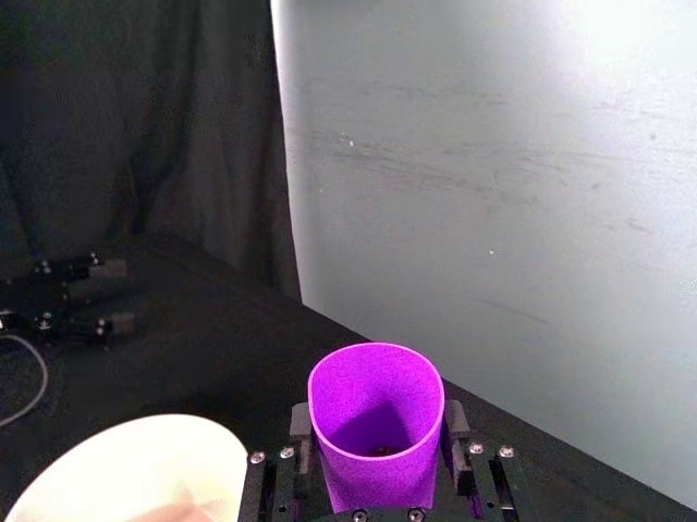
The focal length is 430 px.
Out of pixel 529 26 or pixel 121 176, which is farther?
pixel 121 176

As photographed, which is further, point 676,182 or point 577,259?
point 577,259

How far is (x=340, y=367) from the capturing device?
0.165 meters

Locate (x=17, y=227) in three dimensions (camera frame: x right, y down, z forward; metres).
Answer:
(-0.570, -0.059, 0.734)

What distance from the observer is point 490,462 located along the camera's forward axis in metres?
0.135

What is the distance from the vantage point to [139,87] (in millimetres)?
782

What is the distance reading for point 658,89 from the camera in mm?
506

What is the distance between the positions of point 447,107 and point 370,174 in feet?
0.664

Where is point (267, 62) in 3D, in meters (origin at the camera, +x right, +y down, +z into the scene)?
(-0.155, -0.384, 0.821)

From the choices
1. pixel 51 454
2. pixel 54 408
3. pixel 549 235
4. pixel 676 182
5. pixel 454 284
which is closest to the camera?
pixel 51 454

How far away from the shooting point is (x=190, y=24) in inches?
31.23

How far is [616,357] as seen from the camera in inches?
24.59

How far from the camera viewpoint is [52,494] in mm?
261

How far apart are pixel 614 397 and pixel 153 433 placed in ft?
2.116

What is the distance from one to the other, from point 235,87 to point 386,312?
0.558m

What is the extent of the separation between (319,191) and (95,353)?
1.882 feet

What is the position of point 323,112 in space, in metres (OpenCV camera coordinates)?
(-0.049, -0.306, 0.876)

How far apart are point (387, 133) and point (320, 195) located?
23.1 cm

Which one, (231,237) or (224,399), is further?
(231,237)

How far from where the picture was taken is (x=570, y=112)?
1.889ft

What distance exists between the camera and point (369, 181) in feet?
2.775

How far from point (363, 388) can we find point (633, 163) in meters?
0.547

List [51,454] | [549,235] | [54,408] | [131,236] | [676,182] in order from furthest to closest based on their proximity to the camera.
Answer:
[131,236]
[549,235]
[676,182]
[54,408]
[51,454]
